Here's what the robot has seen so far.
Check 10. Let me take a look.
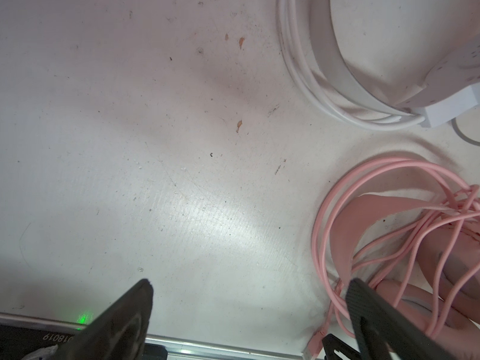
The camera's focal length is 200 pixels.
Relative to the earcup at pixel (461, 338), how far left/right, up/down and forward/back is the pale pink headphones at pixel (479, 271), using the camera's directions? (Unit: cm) right by 1.1cm; up by 6.3cm; back by 0.5cm
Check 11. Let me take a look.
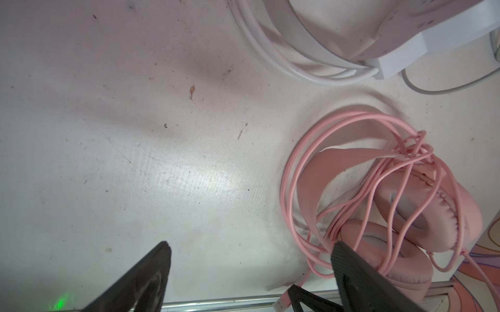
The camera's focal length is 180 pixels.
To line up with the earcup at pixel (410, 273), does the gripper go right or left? right
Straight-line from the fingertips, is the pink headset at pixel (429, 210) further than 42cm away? no
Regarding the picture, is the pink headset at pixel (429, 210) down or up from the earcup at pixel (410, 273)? up
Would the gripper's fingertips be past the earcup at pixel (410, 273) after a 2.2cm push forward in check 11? no
